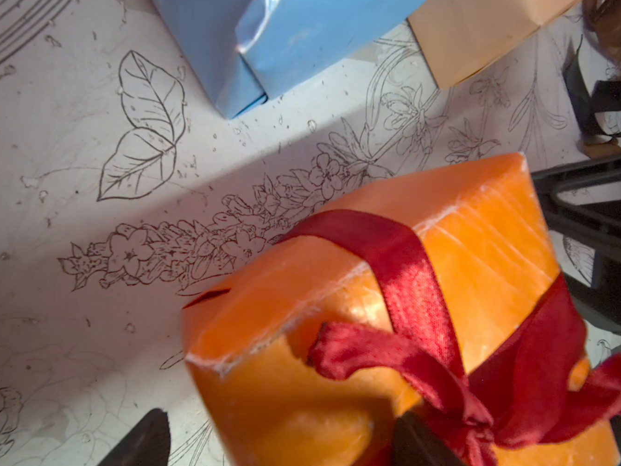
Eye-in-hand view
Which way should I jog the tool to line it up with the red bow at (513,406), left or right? Right, that's it.
